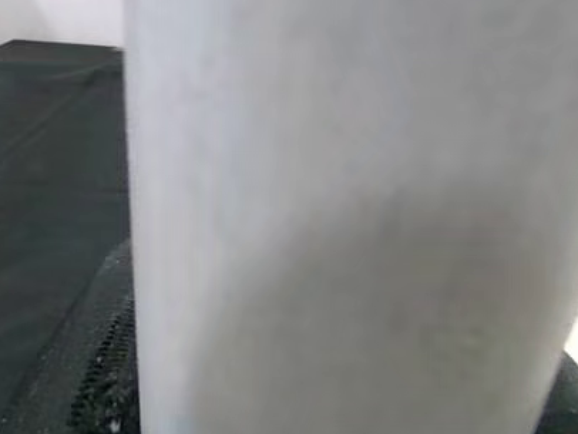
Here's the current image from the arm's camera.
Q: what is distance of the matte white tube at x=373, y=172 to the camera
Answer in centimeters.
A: The matte white tube at x=373, y=172 has a depth from the camera of 5 cm.
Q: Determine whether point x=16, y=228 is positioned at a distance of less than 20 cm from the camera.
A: nope
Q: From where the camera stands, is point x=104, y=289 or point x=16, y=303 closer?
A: In the comparison between point x=104, y=289 and point x=16, y=303, the closer to the camera is point x=104, y=289.
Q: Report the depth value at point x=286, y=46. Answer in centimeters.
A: Measured from the camera, point x=286, y=46 is 5 cm away.
